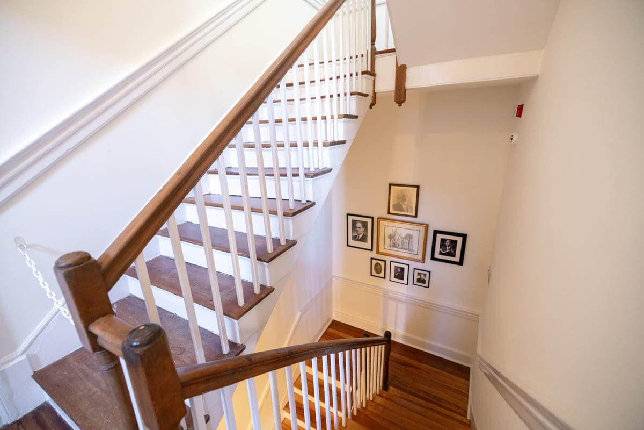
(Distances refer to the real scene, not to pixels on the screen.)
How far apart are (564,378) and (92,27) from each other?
254 centimetres

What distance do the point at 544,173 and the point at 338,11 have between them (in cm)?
142

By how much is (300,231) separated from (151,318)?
84 cm

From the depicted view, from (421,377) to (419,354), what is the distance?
35 centimetres

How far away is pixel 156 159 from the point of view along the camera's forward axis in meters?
1.62

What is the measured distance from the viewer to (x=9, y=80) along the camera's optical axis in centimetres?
109

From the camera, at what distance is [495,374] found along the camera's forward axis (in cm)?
157

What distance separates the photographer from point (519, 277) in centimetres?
133

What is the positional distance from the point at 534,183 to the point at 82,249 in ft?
7.80

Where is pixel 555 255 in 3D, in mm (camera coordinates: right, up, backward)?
(873, -151, -943)

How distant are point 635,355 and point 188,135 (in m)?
2.22

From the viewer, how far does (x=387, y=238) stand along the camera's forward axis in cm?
316

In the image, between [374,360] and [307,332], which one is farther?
[307,332]

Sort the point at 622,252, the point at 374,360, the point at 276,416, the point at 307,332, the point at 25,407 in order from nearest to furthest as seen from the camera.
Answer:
the point at 622,252 → the point at 276,416 → the point at 25,407 → the point at 374,360 → the point at 307,332

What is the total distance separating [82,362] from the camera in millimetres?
1252

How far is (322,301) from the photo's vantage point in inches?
138

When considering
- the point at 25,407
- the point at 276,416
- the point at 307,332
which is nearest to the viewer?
the point at 276,416

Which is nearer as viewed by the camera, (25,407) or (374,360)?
(25,407)

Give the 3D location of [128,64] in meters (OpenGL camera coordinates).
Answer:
(-1.10, 0.85, -1.43)

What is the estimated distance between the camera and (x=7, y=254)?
112 centimetres

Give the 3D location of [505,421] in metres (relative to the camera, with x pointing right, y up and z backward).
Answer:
(0.95, -1.06, -1.31)

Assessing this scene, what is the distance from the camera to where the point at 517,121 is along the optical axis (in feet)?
6.57

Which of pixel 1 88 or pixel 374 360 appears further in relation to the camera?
pixel 374 360
